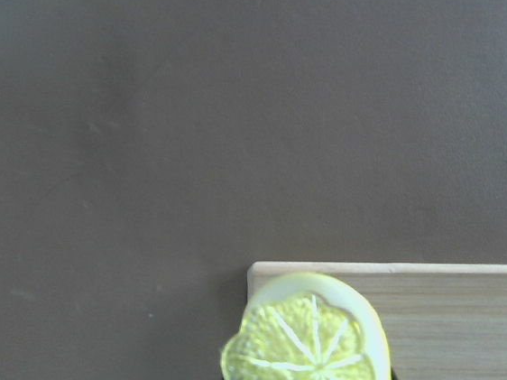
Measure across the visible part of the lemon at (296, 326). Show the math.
Physical size ≈ 4.8 cm
Edges: (241, 326), (381, 326)
Size in the image = 381 − 241 = 140 px
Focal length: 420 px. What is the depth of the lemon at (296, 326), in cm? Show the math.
Distance = focal length × physical size ÷ size in the image = 420 × 4.8 ÷ 140 = 14.4 cm
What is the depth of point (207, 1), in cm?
22.1
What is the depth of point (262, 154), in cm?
21.2
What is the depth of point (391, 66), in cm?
21.1
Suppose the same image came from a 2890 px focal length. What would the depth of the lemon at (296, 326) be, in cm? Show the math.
Distance = focal length × physical size ÷ size in the image = 2890 × 4.8 ÷ 140 = 99.1 cm
